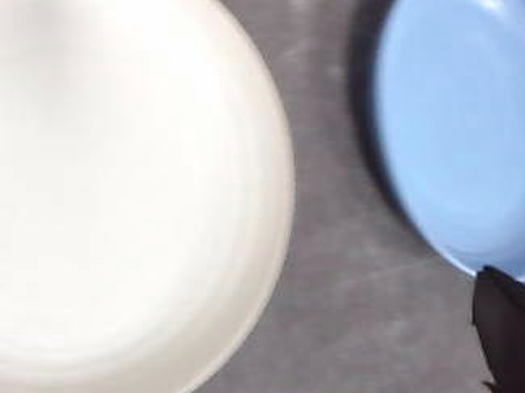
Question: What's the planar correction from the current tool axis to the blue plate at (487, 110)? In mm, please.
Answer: 178 right and 90 down

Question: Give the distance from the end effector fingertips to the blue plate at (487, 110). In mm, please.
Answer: 389

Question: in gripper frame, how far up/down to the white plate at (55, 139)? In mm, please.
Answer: 52 down

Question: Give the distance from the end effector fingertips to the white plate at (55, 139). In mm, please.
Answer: 212

